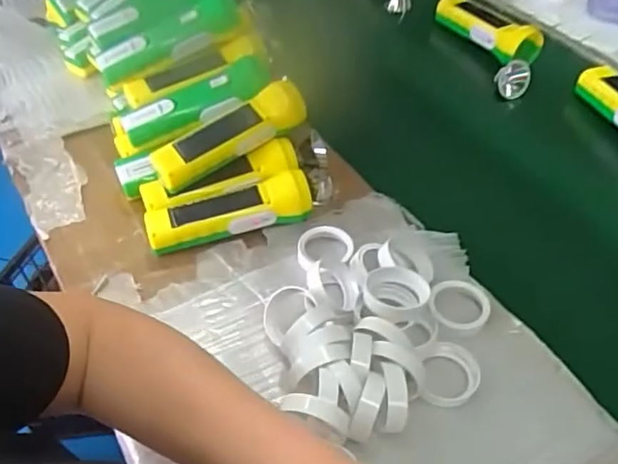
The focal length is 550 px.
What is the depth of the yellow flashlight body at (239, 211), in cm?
53.8
